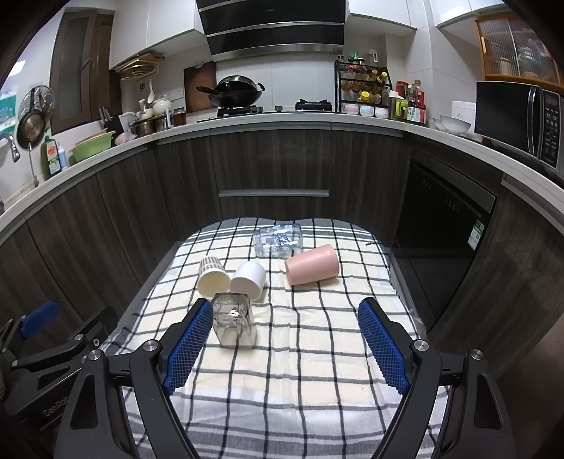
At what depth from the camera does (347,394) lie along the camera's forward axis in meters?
0.26

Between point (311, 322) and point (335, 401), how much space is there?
160 mm

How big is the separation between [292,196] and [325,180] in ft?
0.60

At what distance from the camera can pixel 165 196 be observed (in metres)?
1.16

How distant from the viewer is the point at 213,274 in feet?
1.37

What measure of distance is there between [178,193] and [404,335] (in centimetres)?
130.0

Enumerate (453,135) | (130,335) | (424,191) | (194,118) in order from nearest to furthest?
(130,335) → (453,135) → (424,191) → (194,118)

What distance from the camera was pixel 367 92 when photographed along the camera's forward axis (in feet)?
3.21

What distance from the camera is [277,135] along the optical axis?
3.023 feet

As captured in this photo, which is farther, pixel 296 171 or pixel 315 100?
pixel 315 100

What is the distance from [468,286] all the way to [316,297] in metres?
0.48

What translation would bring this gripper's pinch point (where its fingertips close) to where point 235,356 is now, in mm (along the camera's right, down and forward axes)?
(-86, 155, 197)

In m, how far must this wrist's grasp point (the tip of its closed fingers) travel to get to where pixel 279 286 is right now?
0.35

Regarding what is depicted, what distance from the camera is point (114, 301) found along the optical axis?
76.5 cm

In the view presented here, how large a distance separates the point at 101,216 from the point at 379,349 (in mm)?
1048

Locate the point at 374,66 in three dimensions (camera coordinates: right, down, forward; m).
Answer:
(0.525, -1.044, 0.892)

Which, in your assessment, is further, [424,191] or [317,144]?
[317,144]

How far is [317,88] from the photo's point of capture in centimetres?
119.9

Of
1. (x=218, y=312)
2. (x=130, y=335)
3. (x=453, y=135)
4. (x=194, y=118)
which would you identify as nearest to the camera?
(x=218, y=312)

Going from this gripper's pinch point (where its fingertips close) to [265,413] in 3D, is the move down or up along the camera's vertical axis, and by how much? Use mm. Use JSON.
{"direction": "down", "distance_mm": 215}

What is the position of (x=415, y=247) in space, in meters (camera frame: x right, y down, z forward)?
(0.597, 0.023, 0.872)

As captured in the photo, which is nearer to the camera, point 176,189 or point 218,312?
point 218,312

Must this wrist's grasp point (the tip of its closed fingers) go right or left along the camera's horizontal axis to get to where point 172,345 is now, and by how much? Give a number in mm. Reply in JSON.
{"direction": "left", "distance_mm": 48}

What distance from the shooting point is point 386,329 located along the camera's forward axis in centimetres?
8.5

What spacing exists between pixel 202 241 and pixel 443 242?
82.1 centimetres

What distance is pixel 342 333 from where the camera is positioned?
14.23 inches

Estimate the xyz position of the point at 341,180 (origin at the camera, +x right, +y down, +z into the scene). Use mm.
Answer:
(273, -306, 1014)
